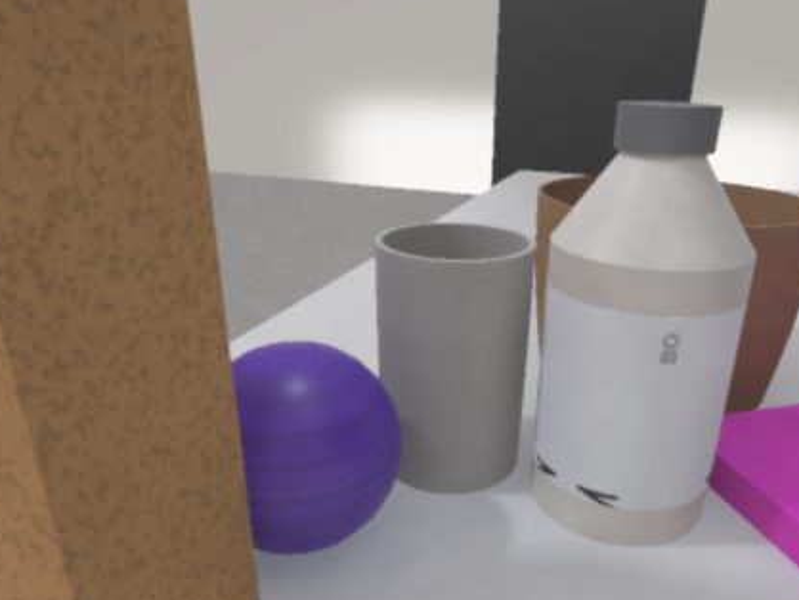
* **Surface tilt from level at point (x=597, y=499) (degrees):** 89
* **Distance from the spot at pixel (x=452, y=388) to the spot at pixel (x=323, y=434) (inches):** 2.3
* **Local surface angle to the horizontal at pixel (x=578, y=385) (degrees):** 90
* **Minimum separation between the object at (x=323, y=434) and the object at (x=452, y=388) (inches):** 0.3
